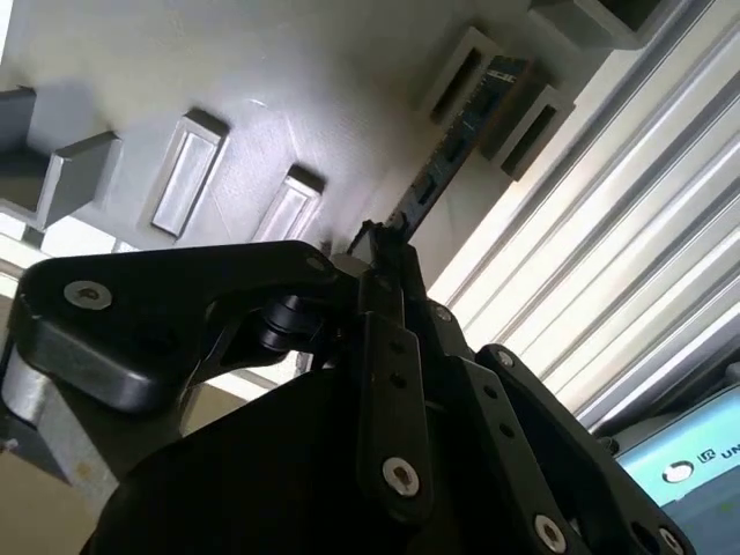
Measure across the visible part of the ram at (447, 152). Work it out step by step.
True span ≈ 6.6 cm
Edges: (393, 224), (519, 58)
Span in the image = √((519 - 393)² + (224 - 58)²) = 208 px
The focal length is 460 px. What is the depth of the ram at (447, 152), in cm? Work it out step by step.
Depth = focal length × true span / span in the image = 460 × 6.6 / 208 = 14.6 cm
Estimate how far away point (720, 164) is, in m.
0.214
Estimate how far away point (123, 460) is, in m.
0.061
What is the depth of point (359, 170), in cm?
20.4
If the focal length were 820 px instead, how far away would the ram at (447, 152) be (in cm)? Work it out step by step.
Depth = focal length × true span / span in the image = 820 × 6.6 / 208 = 26.0 cm
